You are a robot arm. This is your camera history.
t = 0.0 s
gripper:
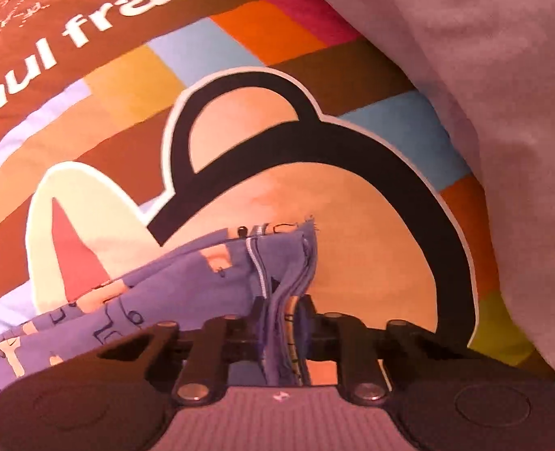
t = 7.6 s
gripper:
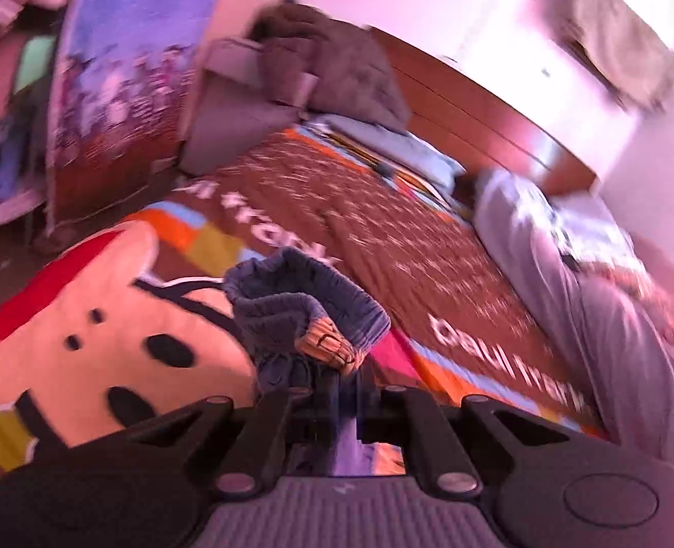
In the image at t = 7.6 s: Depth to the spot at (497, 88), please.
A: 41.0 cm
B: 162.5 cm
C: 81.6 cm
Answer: B
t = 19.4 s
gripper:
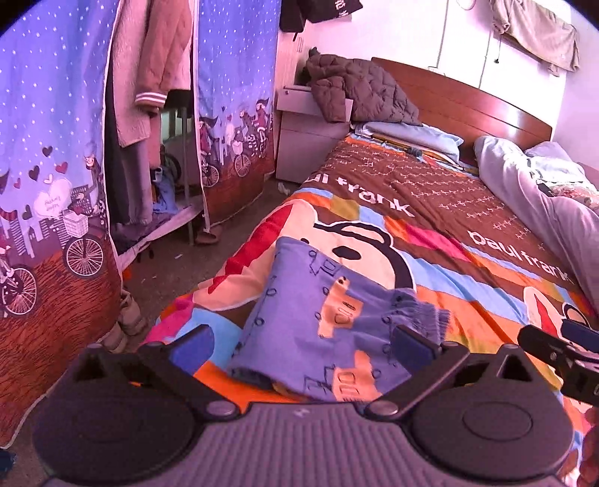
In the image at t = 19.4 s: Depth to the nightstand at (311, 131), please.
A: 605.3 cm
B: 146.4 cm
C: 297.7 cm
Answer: B
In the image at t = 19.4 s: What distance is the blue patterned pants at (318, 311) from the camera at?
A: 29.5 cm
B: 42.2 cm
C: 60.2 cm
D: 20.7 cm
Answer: A
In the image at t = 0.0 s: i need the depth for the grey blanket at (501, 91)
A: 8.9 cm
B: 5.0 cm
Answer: A
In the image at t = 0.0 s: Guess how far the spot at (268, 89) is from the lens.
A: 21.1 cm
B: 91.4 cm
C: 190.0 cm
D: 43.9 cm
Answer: A
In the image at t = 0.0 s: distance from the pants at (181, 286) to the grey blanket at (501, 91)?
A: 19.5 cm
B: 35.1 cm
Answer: A
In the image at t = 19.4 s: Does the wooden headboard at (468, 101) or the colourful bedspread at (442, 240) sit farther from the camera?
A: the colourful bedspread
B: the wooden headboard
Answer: B
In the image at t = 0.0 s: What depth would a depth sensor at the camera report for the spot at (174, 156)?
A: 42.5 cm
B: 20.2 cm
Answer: B
